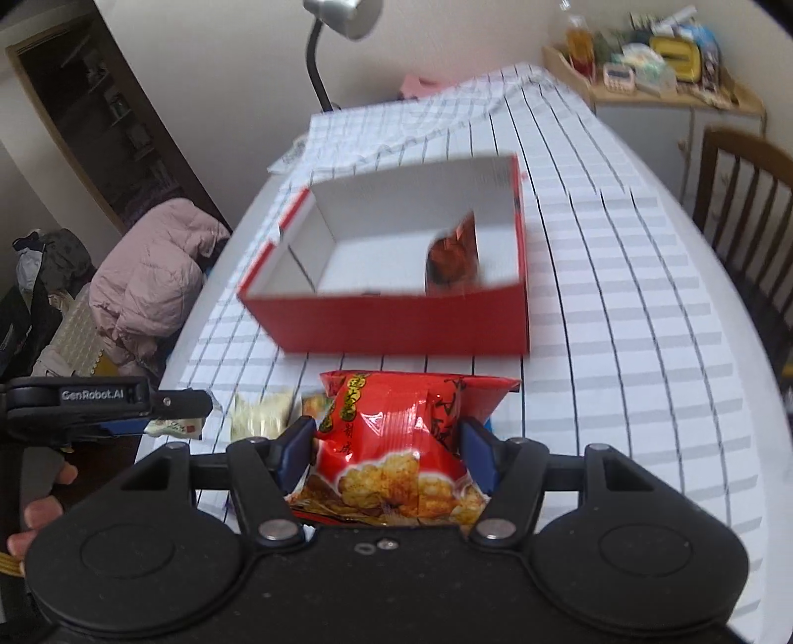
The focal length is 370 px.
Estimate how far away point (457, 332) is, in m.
0.317
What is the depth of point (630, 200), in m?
0.412
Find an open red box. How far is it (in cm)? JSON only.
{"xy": [387, 322], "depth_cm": 32.6}
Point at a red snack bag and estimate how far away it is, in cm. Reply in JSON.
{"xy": [397, 441], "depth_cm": 12.0}
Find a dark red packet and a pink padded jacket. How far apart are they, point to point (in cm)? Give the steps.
Dark red packet: pixel (454, 258), depth ~ 36.3 cm
Pink padded jacket: pixel (154, 278), depth ~ 90.9 cm
Offset across the image ~ 75.7 cm
Depth offset = 90.9 - 36.3 = 54.6 cm
Distance = sqrt(offset across the image**2 + depth offset**2) = sqrt(75.7**2 + 54.6**2) = 93.3 cm
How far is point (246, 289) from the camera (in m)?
0.362
